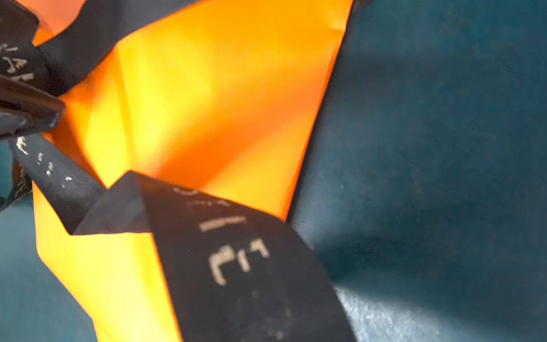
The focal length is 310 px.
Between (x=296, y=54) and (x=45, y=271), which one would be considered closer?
(x=296, y=54)

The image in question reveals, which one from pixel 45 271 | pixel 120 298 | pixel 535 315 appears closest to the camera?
pixel 535 315

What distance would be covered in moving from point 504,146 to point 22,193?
28.0 centimetres

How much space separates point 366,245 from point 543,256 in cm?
6.4

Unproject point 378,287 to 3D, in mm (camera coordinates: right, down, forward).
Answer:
(48, 51, 141)

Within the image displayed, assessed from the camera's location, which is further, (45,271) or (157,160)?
(45,271)

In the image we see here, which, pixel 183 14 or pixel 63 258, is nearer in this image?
pixel 183 14

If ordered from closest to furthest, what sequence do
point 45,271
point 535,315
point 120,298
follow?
1. point 535,315
2. point 120,298
3. point 45,271

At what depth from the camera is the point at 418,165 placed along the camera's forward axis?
13.5 centimetres

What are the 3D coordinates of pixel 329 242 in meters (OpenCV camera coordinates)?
(0.026, 0.033, 0.147)

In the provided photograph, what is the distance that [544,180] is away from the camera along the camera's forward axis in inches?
4.81

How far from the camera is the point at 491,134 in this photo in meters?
0.127

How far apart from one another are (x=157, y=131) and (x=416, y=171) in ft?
0.377

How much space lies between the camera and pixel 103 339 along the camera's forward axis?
0.174 meters

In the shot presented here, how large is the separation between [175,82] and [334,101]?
7.1cm

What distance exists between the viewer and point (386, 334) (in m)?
0.141

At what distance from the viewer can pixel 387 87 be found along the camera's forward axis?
0.138 m

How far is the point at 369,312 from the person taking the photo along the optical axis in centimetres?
14.3

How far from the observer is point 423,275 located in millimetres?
136

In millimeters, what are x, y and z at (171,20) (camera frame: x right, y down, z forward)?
(-45, -60, 136)

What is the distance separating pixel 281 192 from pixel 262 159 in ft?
0.056

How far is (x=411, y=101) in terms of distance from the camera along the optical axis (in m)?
0.135

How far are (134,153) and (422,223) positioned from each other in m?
0.133
